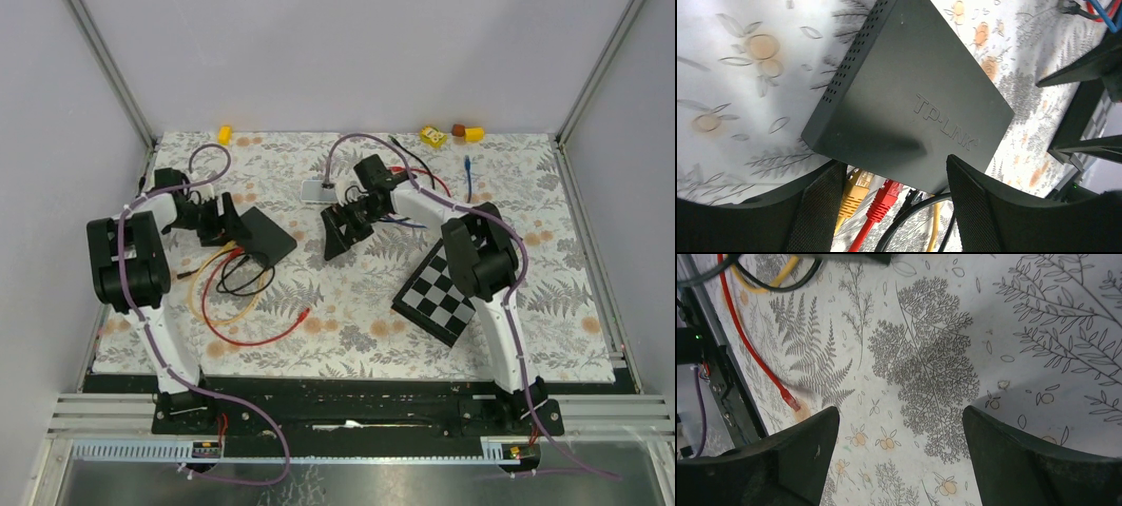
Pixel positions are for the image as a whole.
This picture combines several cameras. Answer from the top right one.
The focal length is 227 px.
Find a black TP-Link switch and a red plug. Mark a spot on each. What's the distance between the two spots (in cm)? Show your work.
Black TP-Link switch: at (908, 94), depth: about 13.3 cm
Red plug: at (884, 196), depth: about 15.3 cm
Gap across the image: about 6.8 cm
Depth gap = 15.3 - 13.3 = 2.0 cm
Total distance = sqrt(gap across the image^2 + depth gap^2) = sqrt(6.8^2 + 2.0^2) = 7.1 cm
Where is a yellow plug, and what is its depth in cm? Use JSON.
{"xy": [857, 191], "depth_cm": 13.8}
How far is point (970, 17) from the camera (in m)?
0.182
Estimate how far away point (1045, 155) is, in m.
0.423
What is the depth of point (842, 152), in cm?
11.8
